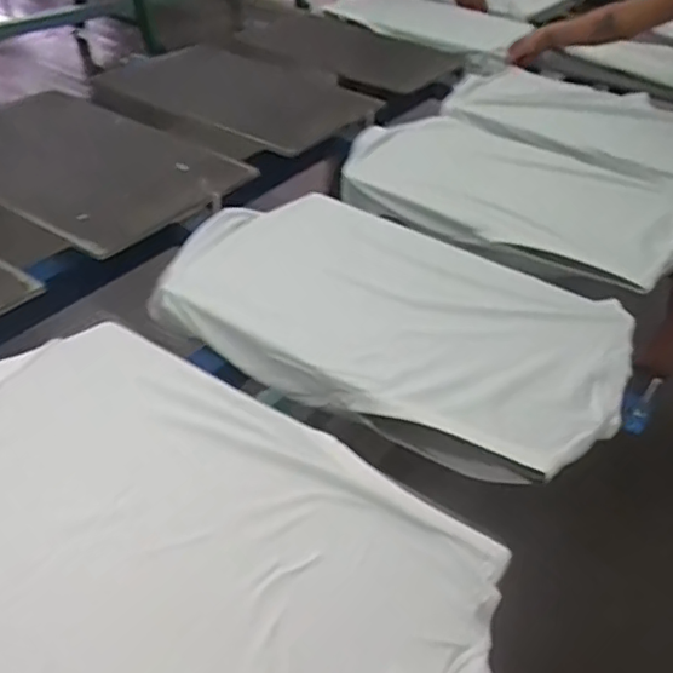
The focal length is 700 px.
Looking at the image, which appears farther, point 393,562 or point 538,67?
point 538,67

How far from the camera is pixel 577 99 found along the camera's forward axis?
1939 millimetres

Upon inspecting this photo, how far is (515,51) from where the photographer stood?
6.745ft

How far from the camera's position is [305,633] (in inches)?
25.26

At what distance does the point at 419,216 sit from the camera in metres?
1.315

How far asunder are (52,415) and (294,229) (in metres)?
0.556

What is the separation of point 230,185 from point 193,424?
67.8 cm

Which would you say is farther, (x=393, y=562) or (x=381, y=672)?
(x=393, y=562)

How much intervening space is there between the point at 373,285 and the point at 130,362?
0.402 m

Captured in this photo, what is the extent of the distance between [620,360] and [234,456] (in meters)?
0.590

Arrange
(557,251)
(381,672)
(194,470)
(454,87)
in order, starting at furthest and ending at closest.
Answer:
(454,87) > (557,251) > (194,470) > (381,672)

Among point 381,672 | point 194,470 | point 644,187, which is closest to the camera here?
point 381,672

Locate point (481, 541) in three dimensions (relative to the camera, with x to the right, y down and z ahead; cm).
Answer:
(15.1, 21.4, 72.5)

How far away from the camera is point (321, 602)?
0.670 meters

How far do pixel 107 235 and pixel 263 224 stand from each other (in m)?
0.262

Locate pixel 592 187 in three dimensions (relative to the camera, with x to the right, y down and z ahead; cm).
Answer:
(53.4, -31.2, 145.2)

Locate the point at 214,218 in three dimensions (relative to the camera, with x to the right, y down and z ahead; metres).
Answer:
(-0.209, -0.203, 1.197)

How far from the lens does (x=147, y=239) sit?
3.842 feet

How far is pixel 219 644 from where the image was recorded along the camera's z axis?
633 mm

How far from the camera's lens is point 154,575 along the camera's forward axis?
687 mm

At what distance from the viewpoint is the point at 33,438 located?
0.778m

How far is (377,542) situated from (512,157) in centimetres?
105.5

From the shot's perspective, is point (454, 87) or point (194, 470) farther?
point (454, 87)
